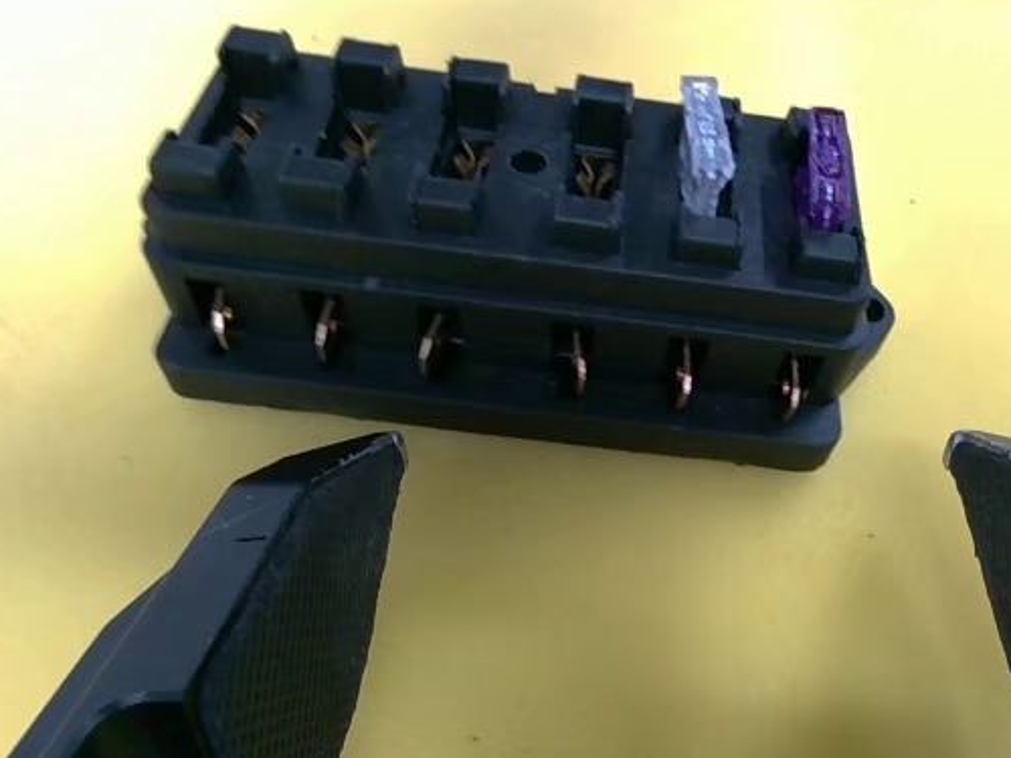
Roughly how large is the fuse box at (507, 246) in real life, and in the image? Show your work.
Real size ≈ 8.9 cm
Opposite edges: (141, 202), (878, 292)
Size in pixels = √((878 − 141)² + (292 − 202)²) = 742 px
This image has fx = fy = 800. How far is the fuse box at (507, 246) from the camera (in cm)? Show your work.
Distance = focal length × real size ÷ size in pixels = 800 × 8.9 ÷ 742 = 9.6 cm
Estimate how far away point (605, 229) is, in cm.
9.3
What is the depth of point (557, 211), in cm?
9.3
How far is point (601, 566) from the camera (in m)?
0.102
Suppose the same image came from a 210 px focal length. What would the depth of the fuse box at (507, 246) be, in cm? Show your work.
Distance = focal length × real size ÷ size in pixels = 210 × 8.9 ÷ 742 = 2.5 cm
